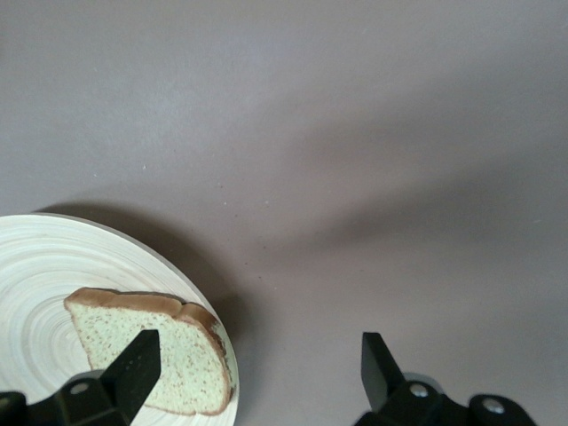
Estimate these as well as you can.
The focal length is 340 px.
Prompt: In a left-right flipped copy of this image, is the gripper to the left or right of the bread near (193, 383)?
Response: left

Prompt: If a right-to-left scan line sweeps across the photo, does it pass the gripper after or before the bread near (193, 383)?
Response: before

